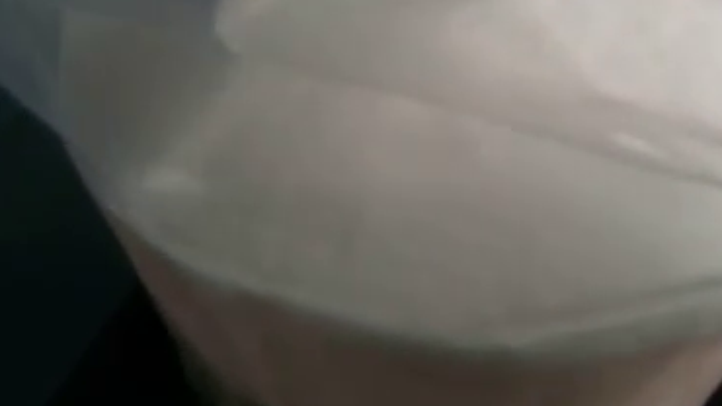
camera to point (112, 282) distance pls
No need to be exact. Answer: approx. 28 centimeters
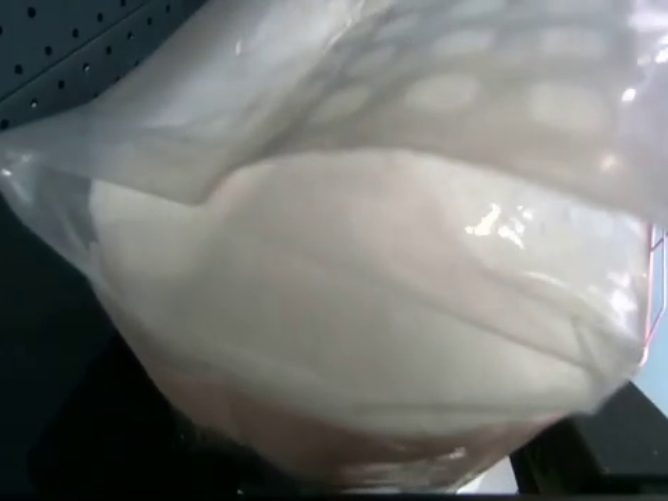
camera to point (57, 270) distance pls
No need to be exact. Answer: approx. 27 centimeters
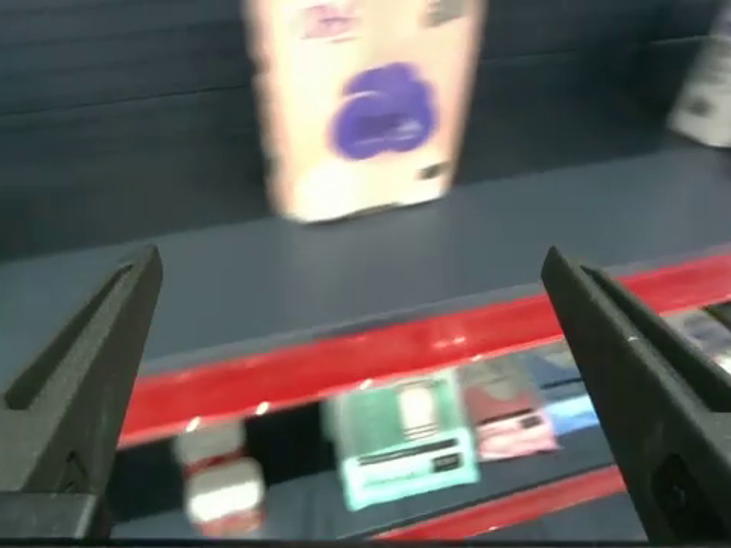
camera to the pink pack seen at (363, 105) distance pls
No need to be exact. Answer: approx. 37 centimeters
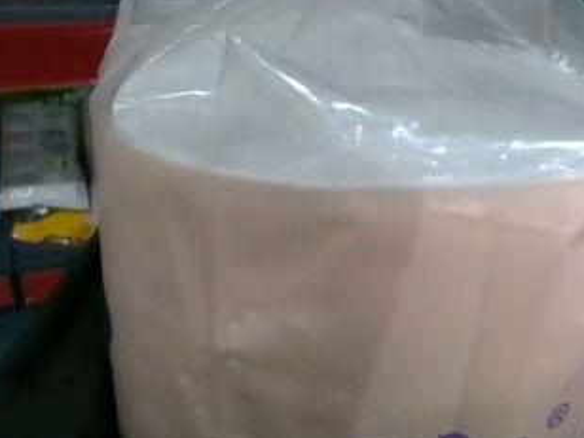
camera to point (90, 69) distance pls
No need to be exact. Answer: approx. 39 centimeters
